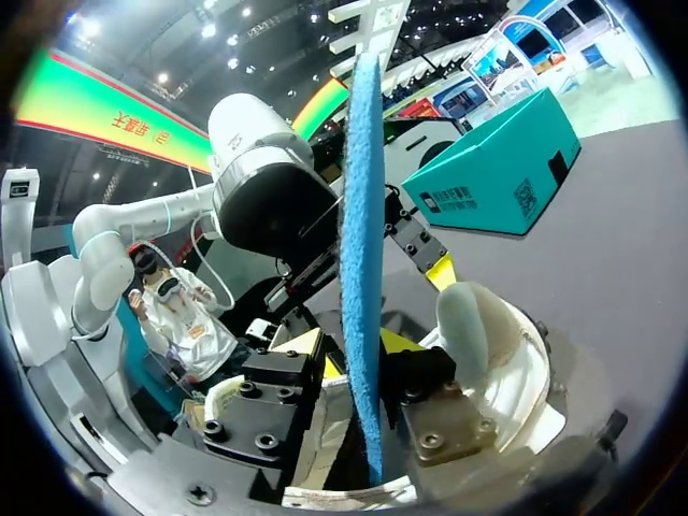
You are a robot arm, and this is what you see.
| camera distance point column 434, row 128 minus point column 404, row 282 | 1999mm |
| camera distance point column 187, row 410 minus point column 463, row 245 | 655mm |
| camera distance point column 456, row 91 minus point column 214, row 82 | 1818mm |
| estimated depth of point column 212, row 228 | 567mm |
| est. distance point column 463, row 245 to point column 434, row 128 | 2680mm |
